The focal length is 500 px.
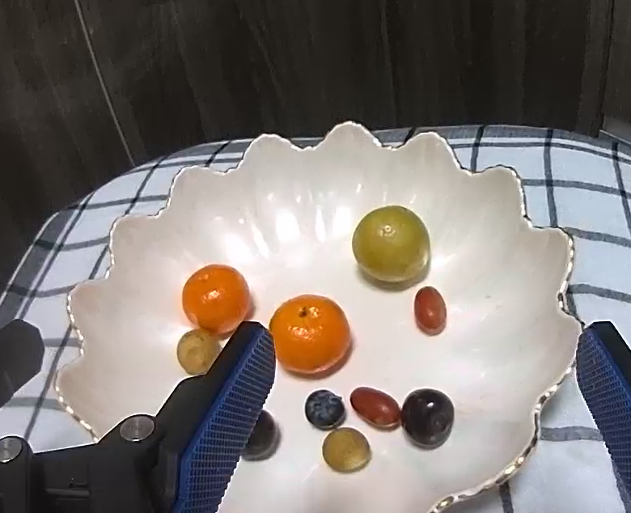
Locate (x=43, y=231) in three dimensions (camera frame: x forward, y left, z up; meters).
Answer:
(0.439, 0.271, 0.015)

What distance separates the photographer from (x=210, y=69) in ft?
2.02

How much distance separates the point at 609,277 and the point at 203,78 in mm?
538

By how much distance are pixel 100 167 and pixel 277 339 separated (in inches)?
17.44

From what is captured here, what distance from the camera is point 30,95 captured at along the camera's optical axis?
1.628 ft

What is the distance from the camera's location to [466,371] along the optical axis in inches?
10.36

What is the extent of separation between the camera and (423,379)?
0.882 feet

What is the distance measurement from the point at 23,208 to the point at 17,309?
245mm

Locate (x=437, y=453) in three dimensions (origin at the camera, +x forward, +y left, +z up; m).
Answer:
(0.231, -0.056, -0.100)

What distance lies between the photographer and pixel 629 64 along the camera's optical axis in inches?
16.70

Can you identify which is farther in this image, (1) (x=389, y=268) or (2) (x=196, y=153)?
(2) (x=196, y=153)

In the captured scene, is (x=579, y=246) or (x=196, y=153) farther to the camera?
(x=196, y=153)

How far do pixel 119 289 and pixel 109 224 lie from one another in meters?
0.15

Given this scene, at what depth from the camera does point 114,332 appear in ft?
0.95

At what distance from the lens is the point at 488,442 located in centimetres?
20.8

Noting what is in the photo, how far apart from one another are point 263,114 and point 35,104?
330 mm

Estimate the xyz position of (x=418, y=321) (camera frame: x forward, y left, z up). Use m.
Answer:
(0.289, -0.060, -0.039)

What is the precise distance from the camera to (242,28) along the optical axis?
60.8 centimetres

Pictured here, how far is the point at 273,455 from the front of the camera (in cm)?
25.5

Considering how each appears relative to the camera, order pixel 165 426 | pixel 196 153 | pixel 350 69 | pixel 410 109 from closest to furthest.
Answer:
1. pixel 165 426
2. pixel 196 153
3. pixel 350 69
4. pixel 410 109

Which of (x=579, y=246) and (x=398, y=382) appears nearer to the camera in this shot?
(x=398, y=382)

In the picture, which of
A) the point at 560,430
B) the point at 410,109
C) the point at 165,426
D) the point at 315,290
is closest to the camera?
the point at 165,426

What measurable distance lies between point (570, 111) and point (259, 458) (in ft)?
1.72
